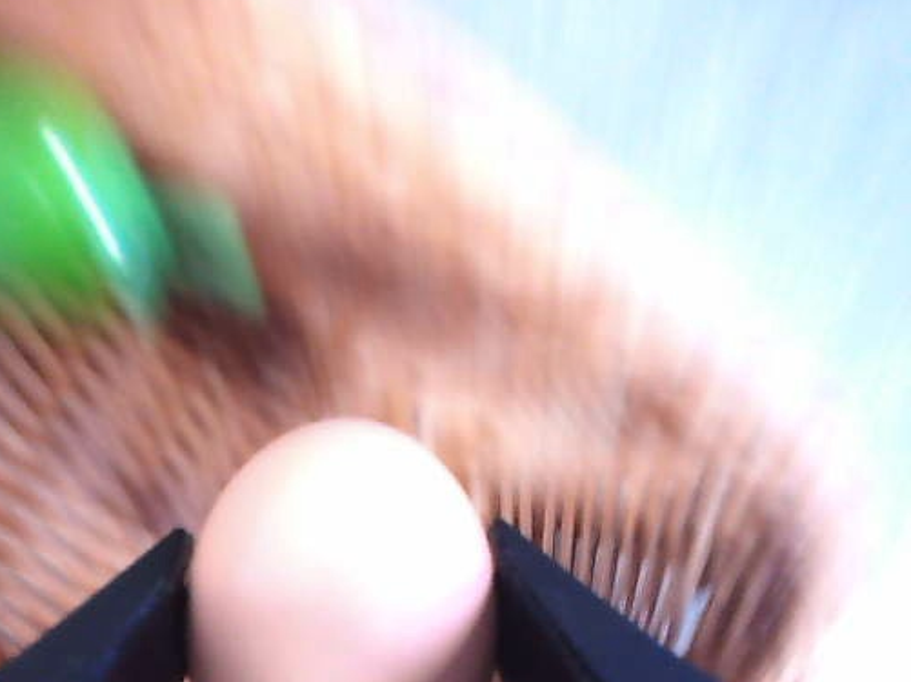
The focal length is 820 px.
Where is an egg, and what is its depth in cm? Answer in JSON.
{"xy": [342, 617], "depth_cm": 9.7}
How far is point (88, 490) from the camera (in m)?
0.17
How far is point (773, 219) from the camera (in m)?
0.20
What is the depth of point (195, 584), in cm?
10.7
